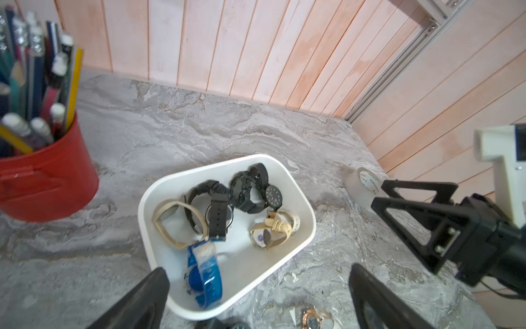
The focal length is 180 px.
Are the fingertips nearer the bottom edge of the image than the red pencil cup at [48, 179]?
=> yes
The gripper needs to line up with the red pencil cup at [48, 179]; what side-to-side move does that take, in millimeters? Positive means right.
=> -200
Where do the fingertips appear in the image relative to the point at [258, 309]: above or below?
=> above
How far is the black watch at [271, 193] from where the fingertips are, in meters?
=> 0.238
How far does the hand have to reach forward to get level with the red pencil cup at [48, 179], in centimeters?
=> 8.9
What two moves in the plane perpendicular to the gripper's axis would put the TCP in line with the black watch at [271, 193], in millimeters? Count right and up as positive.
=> [23, -100]
